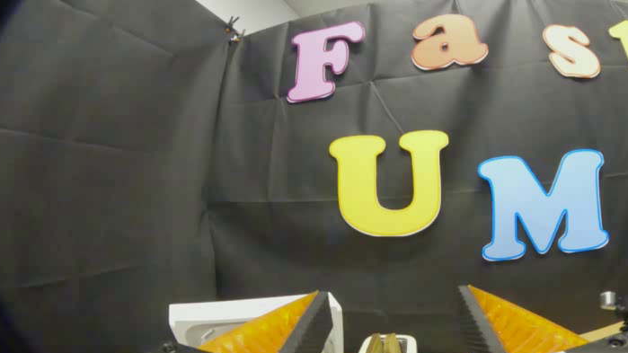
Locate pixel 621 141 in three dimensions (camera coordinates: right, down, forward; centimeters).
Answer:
(75.6, -10.0, 40.2)

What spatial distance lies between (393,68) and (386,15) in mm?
246

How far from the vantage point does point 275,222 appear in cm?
89.5

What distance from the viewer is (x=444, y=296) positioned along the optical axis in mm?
660

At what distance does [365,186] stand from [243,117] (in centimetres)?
54.5

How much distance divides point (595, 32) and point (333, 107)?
89.6 cm

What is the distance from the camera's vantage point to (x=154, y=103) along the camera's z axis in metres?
0.862

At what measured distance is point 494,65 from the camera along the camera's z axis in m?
0.630

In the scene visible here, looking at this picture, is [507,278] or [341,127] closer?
[507,278]

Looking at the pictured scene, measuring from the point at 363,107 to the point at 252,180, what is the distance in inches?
17.97

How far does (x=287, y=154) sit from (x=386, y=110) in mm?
341

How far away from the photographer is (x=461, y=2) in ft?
2.246

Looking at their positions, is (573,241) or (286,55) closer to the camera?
(573,241)

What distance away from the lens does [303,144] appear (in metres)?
0.876

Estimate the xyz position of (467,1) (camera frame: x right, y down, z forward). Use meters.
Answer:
(0.454, -0.662, 0.673)

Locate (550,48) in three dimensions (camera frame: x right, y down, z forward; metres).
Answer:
(0.655, -0.439, 0.542)

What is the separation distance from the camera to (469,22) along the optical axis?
66.9cm

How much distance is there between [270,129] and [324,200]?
33.1cm

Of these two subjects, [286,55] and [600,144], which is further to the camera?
[286,55]

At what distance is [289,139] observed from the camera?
90.0cm

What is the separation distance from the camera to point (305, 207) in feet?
2.787
